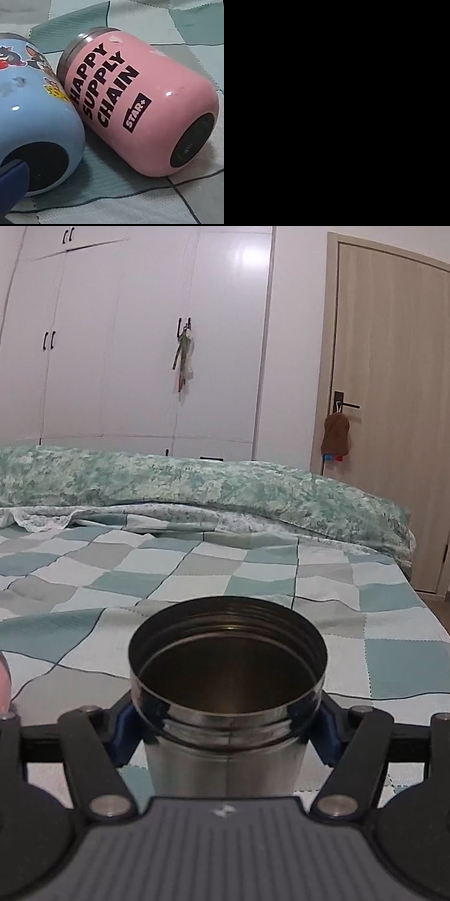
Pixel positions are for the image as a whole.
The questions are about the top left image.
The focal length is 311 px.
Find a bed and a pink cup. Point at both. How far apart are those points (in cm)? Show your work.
Bed: pixel (171, 4), depth ≈ 48.6 cm
Pink cup: pixel (137, 100), depth ≈ 19.5 cm
Gap across the image ≈ 15.3 cm
Depth gap = 48.6 − 19.5 = 29.1 cm
Distance = √(gap across the image² + depth gap²) = √(15.3² + 29.1²) = 32.9 cm
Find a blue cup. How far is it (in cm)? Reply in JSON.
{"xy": [17, 108], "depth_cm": 17.2}
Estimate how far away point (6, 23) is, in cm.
41.7
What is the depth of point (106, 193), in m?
0.21
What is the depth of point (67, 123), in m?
0.18
